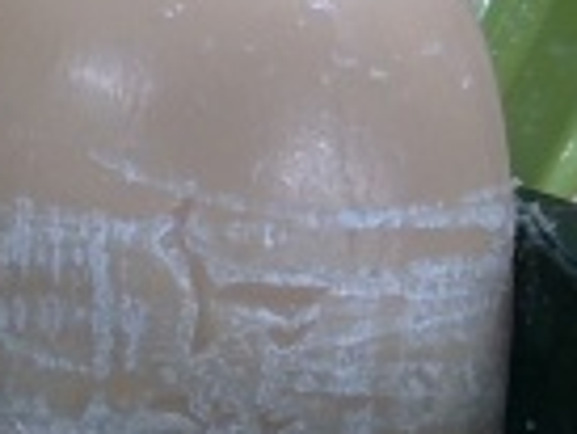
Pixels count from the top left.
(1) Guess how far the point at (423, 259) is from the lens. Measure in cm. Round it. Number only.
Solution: 8
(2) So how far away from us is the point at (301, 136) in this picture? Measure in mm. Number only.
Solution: 76
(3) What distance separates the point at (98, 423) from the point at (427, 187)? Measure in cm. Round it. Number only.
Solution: 3
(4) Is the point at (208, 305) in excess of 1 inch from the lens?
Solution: yes
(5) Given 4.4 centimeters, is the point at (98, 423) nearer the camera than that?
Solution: no
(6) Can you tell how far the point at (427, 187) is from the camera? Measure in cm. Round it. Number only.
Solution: 8
